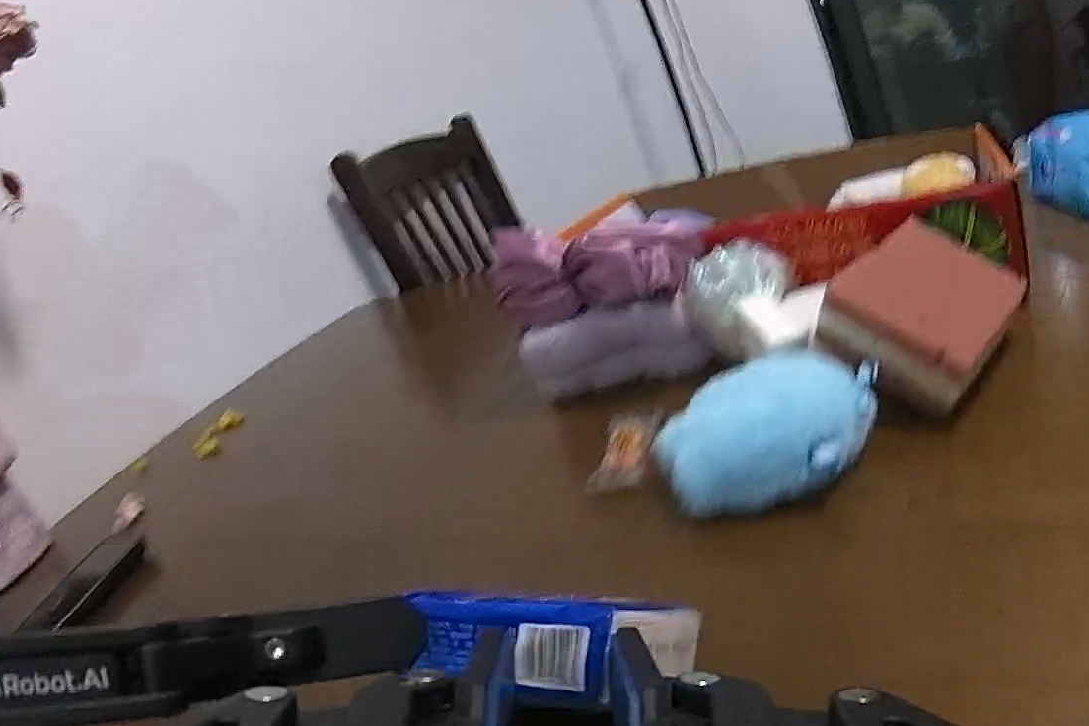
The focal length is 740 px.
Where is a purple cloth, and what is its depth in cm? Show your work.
Pixel: (596, 350)
Edges: (522, 363), (695, 333)
Span in pixels = √((695 - 522)² + (363 - 333)²) = 176 px
Real span ≈ 10.1 cm
Distance = focal length · real span / span in pixels = 740 · 10.1 / 176 = 42.5 cm
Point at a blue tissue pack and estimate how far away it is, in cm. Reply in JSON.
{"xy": [546, 671], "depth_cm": 14.8}
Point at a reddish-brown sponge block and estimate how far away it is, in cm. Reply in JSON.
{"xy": [925, 292], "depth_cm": 28.3}
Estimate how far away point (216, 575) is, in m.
0.40
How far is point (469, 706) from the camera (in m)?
0.10
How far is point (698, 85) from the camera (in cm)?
175.5
